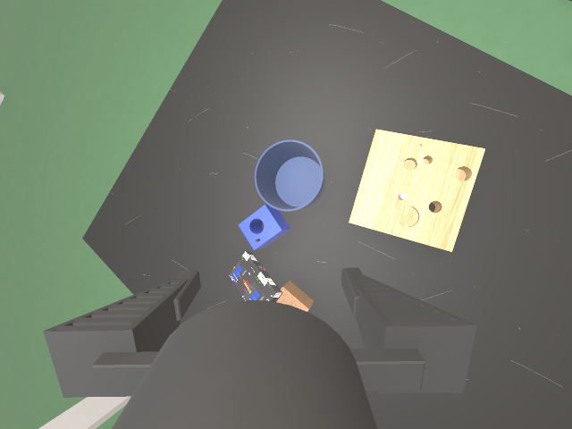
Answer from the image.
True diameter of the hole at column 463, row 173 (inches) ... 1.0
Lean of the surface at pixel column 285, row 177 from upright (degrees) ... 90
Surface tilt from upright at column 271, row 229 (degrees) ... 90
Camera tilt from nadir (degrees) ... 17
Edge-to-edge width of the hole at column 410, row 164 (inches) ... 0.9
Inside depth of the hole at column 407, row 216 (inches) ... 0.5
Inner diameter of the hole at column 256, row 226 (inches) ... 1.2
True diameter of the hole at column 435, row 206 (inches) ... 0.8
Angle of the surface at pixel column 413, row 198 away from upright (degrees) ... 90
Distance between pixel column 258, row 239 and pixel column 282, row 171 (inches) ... 6.3
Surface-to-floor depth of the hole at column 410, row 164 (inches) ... 0.6
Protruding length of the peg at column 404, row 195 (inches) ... 1.3
